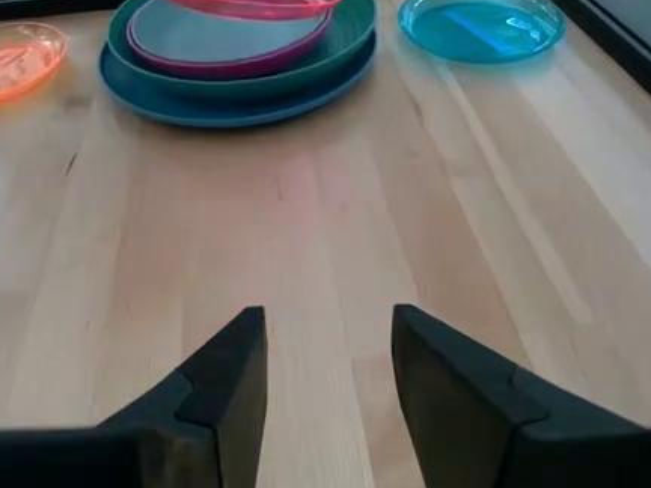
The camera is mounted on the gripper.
<question>How much is the distance from the smaller magenta-rimmed plate at 225,38 to the surface at 104,169 (centimetres)?</question>
<answer>17.5 centimetres</answer>
<question>Who's closer to the camera, the smaller magenta-rimmed plate at 225,38 or the surface at 112,186?</question>
<answer>The surface at 112,186</answer>
<question>Which is nearest the camera out of the surface at 47,71 and the surface at 647,173?</question>
<answer>The surface at 647,173</answer>
